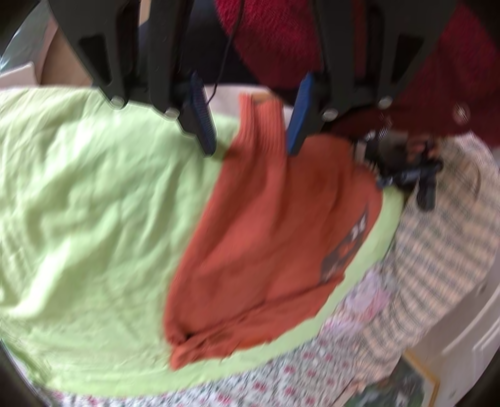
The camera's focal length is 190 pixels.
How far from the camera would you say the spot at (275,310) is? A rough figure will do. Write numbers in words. Three hundred sixty-four millimetres
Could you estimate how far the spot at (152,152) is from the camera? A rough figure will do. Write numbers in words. One hundred one millimetres
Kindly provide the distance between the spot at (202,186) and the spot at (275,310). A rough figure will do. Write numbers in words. Three hundred fifty-three millimetres
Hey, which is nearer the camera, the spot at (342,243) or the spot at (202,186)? The spot at (202,186)
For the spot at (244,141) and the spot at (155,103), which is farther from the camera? The spot at (244,141)
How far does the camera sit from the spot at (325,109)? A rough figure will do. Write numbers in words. Seventy-four millimetres
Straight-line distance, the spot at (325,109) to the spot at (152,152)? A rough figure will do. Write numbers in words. Ninety-seven millimetres
